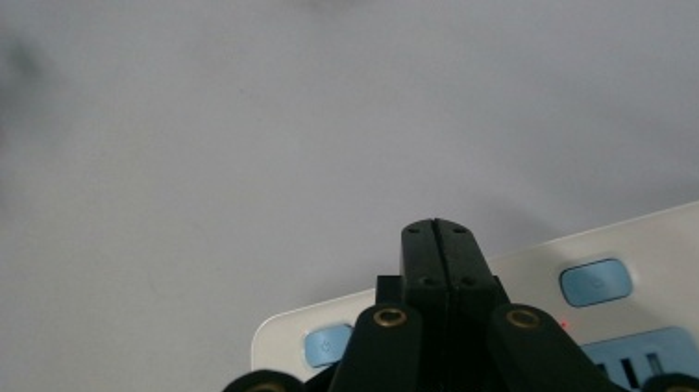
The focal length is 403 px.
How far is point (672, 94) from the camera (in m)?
0.147
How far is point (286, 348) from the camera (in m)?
0.136
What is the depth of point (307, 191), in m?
0.189
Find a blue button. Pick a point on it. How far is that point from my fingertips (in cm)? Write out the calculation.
Where the fingertips would meet: at (423, 252), depth ≈ 11.2 cm
Blue button: at (594, 282), depth ≈ 11.0 cm
Forward = object depth - fingertip depth = 11.0 - 11.2 = -0.2 cm
Right of the fingertips ≈ 4.7 cm
Down from the fingertips ≈ 0.8 cm
Straight-line distance = sqrt(forward^2 + right^2 + down^2) = sqrt((-0.2)^2 + 4.7^2 + 0.8^2) = 4.8 cm
